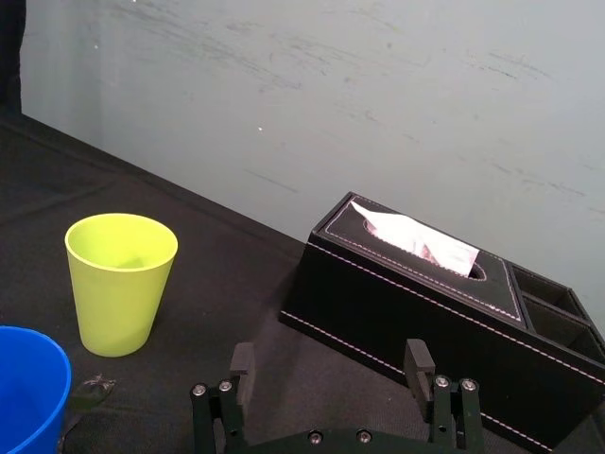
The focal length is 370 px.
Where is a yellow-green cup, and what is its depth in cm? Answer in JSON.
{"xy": [121, 282], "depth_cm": 21.1}
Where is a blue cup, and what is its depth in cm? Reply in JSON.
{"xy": [28, 388], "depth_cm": 16.6}
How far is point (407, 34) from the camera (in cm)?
57.3
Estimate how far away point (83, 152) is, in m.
0.494
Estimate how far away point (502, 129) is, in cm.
57.6
